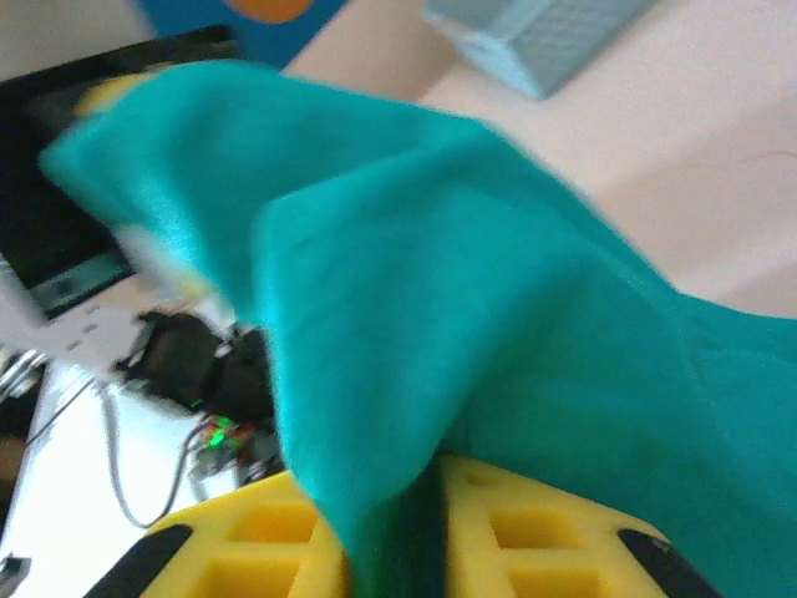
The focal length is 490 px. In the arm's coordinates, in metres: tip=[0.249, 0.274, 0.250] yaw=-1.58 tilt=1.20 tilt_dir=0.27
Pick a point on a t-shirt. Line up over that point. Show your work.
T-shirt: pixel (497, 273)
Going straight down, the gripper lands at: (666, 592)
Error right in the picture ≈ 0.030 m (measured in the arm's xy plane; from this camera angle, the point appears left of the landing spot)
Error up in the picture ≈ 0.025 m
Picture right, in the arm's axes = (cos(yaw), sin(yaw)) = (cos(-1.58), sin(-1.58)) = (-0.009, -1.000)
Picture up, in the arm's axes = (-sin(yaw), cos(yaw)) = (1.000, -0.009)
Move = error right × picture right + error up × picture up = 0.030 × (-0.009, -1.000) + 0.025 × (1.000, -0.009) = (0.025, -0.030) m
Goal = tip + move = (0.249, 0.274) + (0.025, -0.030) = (0.274, 0.244) m
Distance to move = √(0.025² + (-0.030)²) = 0.039 m
Lined up before the move (within 0.02 m)? 0.039 ≥ 0.02, so no
